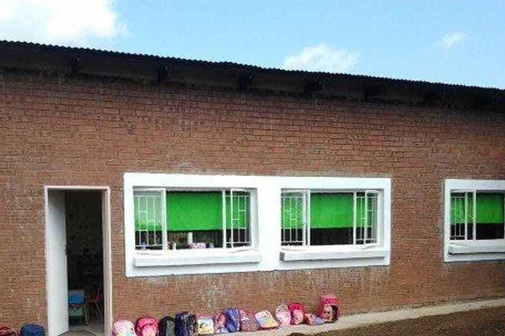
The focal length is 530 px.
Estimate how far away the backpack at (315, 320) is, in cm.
970.7
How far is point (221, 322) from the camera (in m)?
9.172
